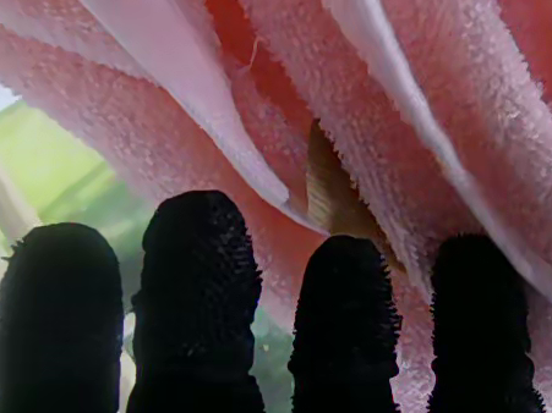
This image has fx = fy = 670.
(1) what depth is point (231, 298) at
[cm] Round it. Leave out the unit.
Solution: 10
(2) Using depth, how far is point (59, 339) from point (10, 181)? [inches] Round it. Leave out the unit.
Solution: 8
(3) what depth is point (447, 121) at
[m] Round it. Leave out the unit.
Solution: 0.11
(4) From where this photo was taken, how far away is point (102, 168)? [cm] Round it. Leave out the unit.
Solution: 52
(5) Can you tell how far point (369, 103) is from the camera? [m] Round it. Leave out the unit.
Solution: 0.11
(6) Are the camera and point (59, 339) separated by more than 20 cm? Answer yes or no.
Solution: No.
